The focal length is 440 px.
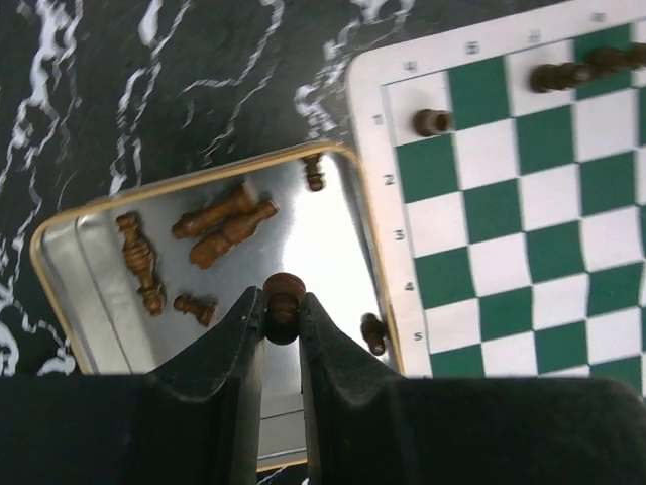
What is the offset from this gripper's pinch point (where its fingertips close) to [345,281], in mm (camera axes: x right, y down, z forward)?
(29, 7, 144)

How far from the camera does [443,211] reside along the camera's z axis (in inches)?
11.30

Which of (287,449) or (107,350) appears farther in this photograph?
(287,449)

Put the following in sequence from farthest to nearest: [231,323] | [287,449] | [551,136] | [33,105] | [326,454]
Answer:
[287,449]
[551,136]
[33,105]
[231,323]
[326,454]

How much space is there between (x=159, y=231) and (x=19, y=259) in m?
0.099

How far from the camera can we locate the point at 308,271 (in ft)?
0.949

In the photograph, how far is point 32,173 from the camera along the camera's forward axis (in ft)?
0.855

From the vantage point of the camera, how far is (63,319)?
0.229 metres

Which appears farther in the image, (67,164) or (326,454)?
(67,164)

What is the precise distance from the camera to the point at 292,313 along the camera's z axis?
141 mm

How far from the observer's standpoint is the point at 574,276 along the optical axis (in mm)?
306

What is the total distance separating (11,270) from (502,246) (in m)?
0.328

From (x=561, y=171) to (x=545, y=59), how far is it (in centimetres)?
6.9

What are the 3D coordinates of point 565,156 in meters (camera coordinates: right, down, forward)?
(0.151, -0.054, 0.284)

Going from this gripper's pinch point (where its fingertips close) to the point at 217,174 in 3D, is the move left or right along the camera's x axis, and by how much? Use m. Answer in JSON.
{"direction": "left", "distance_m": 0.039}

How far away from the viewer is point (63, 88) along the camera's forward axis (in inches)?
9.82

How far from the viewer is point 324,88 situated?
0.262 metres

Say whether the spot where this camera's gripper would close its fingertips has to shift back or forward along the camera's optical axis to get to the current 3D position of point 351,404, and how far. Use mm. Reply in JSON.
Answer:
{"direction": "back", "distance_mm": 107}

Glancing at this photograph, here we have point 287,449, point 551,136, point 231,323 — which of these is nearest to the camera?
point 231,323

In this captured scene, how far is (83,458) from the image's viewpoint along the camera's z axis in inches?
1.12

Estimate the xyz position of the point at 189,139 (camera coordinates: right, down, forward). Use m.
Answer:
(-0.083, -0.063, 0.263)

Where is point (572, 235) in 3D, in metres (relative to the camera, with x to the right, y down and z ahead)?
(0.163, -0.004, 0.298)

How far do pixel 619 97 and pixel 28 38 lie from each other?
354mm

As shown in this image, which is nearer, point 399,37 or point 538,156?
point 399,37

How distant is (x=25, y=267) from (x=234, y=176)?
0.512ft

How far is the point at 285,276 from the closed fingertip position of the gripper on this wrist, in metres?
0.011

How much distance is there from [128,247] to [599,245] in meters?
0.304
